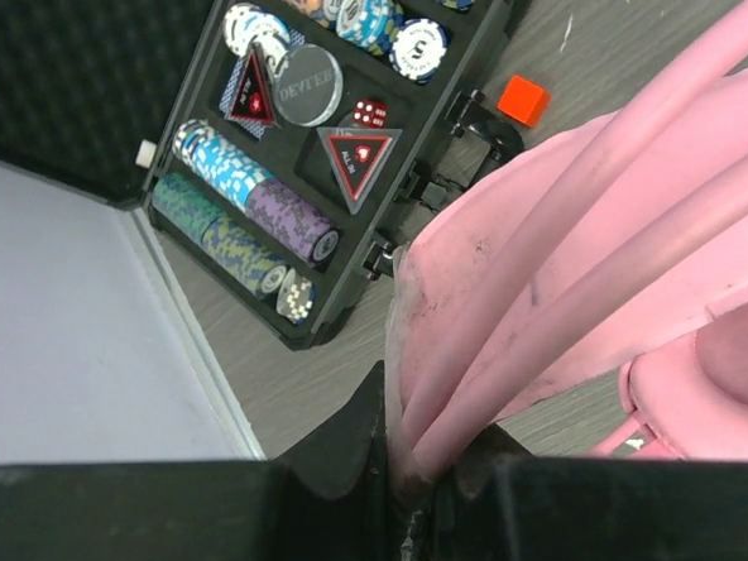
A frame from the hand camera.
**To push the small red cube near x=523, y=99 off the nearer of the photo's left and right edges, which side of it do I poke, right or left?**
left

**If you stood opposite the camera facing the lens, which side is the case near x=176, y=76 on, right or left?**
right

